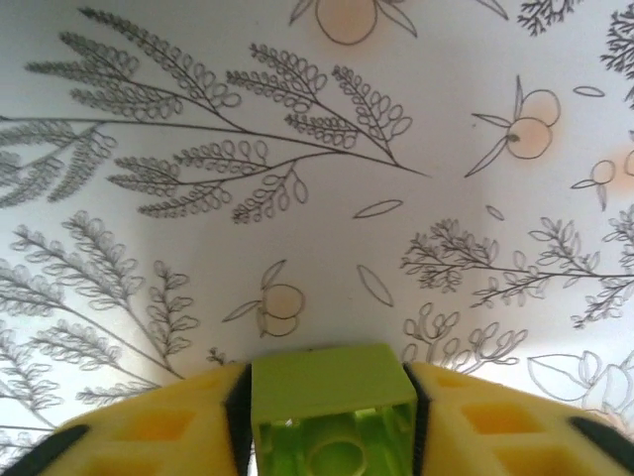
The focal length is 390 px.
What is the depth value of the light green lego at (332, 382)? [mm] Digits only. 79
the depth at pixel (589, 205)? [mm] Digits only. 93
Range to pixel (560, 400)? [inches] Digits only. 4.4
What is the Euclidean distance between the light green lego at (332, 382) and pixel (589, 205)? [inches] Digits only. 2.9
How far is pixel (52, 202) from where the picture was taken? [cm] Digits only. 7.4
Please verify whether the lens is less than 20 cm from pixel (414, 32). yep
